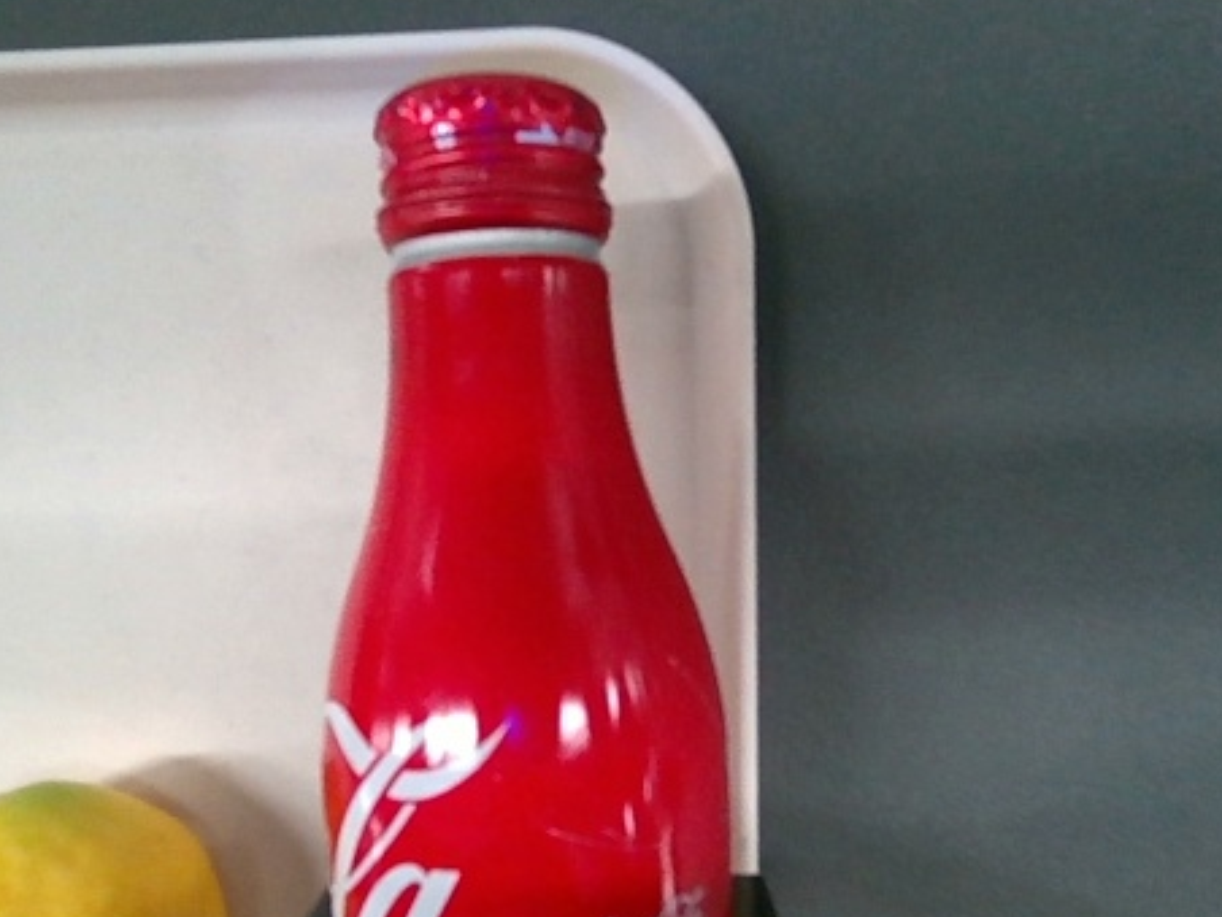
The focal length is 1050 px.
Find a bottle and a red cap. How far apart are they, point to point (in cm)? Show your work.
Bottle: at (525, 739), depth ≈ 10.8 cm
Red cap: at (477, 147), depth ≈ 11.3 cm
Gap across the image ≈ 6.4 cm
Depth gap = 11.3 - 10.8 = 0.5 cm
Total distance = √(gap across the image² + depth gap²) = √(6.4² + 0.5²) = 6.4 cm
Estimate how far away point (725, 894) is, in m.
0.126
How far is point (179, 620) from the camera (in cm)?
19.1
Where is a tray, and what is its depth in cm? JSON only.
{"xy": [58, 296], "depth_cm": 18.3}
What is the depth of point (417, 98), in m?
0.114
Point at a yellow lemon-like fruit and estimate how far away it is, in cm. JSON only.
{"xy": [63, 904], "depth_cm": 15.6}
